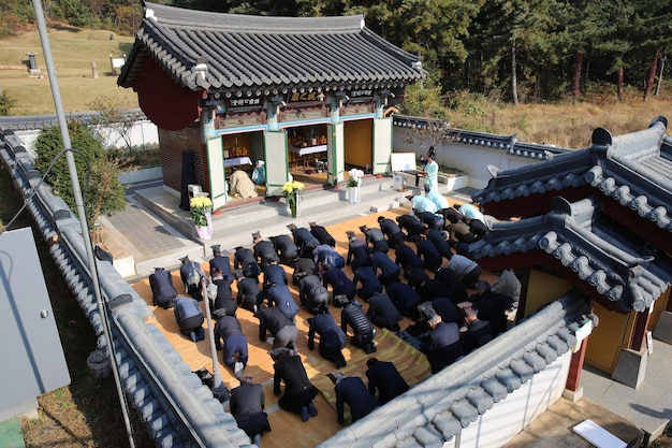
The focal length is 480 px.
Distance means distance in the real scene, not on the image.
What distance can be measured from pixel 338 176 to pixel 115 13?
71.1 m

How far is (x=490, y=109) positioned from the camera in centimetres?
2927

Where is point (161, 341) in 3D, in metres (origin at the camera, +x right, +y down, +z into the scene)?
(-2.13, 1.43, 5.91)

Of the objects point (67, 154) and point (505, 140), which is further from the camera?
point (505, 140)

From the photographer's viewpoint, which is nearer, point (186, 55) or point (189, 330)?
point (189, 330)

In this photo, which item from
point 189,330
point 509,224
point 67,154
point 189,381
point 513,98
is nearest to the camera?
point 67,154

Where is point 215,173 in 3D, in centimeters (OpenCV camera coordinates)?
(-368, -154, 1476)

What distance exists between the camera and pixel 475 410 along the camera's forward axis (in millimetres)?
4711

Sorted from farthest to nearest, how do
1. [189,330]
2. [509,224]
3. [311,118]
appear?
1. [311,118]
2. [189,330]
3. [509,224]

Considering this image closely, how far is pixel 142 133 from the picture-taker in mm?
24172

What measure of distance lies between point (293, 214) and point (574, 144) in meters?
14.2

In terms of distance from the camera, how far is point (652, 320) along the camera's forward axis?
7.98 m

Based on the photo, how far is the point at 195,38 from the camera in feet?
50.9

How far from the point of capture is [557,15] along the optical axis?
33.7 metres

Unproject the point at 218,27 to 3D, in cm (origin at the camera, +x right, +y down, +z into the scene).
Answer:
(-397, -664, 1636)

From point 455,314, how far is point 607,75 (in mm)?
37930

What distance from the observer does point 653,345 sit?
797 centimetres

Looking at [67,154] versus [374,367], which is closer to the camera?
[67,154]

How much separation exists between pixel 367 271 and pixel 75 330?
5873mm

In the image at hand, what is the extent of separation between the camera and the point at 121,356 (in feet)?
19.6

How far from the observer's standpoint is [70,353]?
8.31 m

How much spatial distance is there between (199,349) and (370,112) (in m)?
12.2

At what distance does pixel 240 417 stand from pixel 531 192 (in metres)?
4.91
